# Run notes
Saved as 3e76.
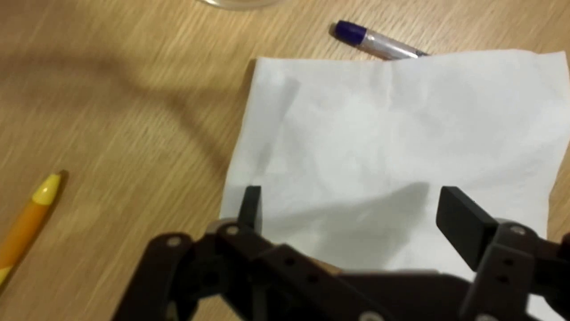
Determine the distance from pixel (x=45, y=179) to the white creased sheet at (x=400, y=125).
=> approximately 18.8 centimeters
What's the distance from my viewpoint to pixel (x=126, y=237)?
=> approximately 18.3 centimeters
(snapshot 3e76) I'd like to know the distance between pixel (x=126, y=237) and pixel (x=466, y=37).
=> approximately 21.6 centimeters
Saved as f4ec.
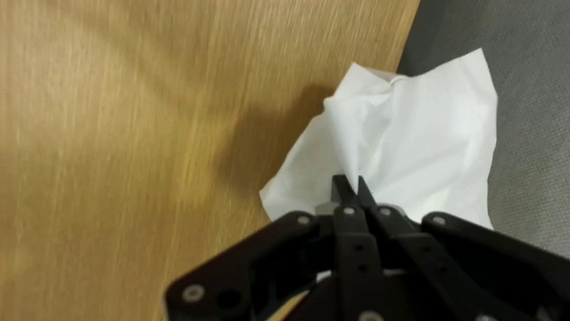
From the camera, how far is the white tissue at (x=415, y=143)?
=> approximately 17.7 centimeters
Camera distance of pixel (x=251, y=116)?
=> approximately 22.7 centimeters
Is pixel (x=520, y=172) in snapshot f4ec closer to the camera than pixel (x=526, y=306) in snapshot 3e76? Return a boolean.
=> false
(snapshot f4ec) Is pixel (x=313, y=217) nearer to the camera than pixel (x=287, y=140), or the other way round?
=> pixel (x=313, y=217)
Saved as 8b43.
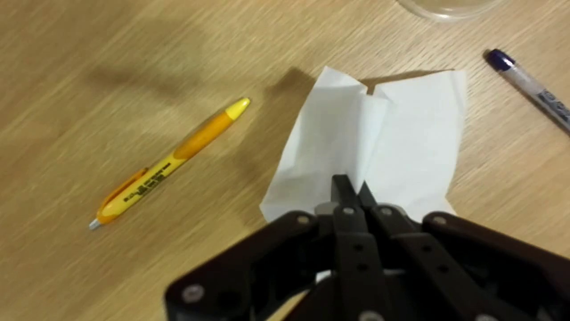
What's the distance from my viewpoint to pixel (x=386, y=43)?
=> approximately 21.3 centimeters
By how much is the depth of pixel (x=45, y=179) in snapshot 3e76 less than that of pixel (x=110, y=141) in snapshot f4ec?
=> 3.7 centimeters
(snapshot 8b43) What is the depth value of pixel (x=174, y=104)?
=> approximately 21.4 centimeters
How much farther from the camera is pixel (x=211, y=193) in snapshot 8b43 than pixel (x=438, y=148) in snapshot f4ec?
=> 4.9 centimeters
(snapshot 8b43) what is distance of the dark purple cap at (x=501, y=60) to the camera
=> approximately 21.1 centimeters
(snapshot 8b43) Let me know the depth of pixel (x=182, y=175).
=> approximately 22.6 centimeters
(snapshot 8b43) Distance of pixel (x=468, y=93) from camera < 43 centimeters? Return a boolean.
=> true
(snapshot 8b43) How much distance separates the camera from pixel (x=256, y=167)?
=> approximately 22.8 centimeters
